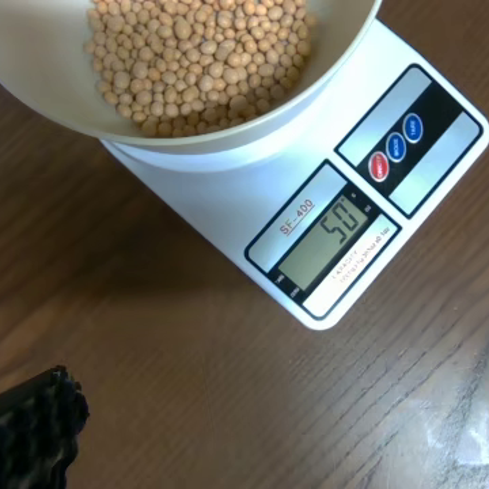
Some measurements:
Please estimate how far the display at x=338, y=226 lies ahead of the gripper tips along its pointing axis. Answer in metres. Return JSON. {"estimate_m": 0.148}
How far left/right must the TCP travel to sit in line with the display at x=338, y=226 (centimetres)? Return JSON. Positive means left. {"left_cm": -2.5}
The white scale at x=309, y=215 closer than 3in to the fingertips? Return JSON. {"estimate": false}
